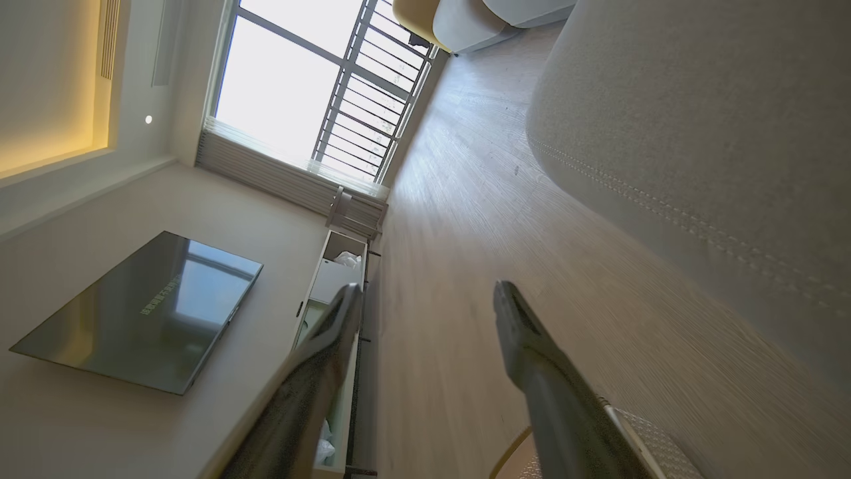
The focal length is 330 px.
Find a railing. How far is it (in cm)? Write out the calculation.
Pixel: (385, 67)
Edges: (337, 75), (413, 104)
Span in the image = √((413 − 337)² + (104 − 75)²) = 81 px
Physical span ≈ 78.0 cm
Depth = focal length × physical span / span in the image = 330 × 78.0 / 81 = 317.8 cm
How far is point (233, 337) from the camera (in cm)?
189.9
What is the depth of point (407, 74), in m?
3.22
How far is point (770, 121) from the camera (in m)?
0.14
